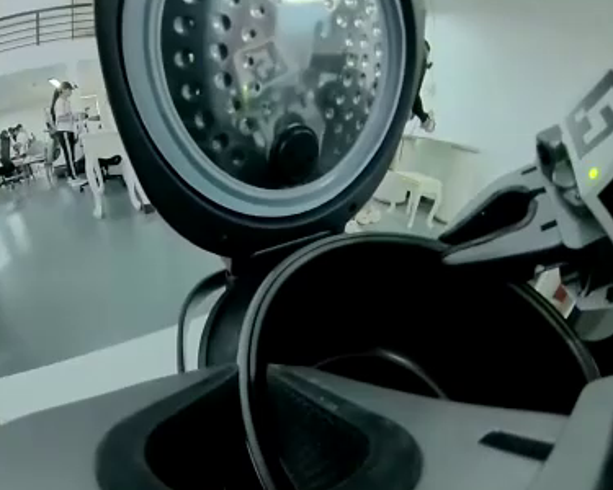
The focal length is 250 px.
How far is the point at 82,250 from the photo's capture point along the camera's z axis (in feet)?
4.404

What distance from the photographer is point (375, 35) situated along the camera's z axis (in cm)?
17.3

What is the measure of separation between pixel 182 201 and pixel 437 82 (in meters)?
3.190

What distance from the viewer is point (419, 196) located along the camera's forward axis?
84.10 inches

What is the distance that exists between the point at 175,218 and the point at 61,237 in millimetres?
2319

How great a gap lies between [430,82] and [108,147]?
331.9cm

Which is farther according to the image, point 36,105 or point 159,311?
point 36,105

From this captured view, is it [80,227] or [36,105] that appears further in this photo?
[36,105]

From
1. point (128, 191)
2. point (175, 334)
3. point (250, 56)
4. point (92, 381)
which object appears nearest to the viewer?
point (250, 56)

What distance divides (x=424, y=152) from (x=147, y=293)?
2.802 meters

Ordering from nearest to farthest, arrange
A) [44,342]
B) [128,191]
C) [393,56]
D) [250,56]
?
[250,56], [393,56], [44,342], [128,191]

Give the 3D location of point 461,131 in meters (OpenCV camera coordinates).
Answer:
(1.653, -1.153, 2.340)

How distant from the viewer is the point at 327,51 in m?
0.155

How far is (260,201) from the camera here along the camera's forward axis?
17.6cm

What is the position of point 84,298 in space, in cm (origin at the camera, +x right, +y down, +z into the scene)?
(-123.4, 30.9, 101.2)

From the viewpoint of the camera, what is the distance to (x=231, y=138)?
0.459 ft

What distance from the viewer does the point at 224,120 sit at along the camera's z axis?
0.131 meters

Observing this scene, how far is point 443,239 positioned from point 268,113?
178 millimetres

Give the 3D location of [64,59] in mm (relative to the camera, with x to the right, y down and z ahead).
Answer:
(-4228, -3603, 2500)

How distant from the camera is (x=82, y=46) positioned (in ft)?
8.570

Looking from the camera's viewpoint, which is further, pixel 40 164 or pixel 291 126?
pixel 40 164

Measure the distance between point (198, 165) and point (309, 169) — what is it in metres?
0.096

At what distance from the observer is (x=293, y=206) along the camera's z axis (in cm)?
20.0
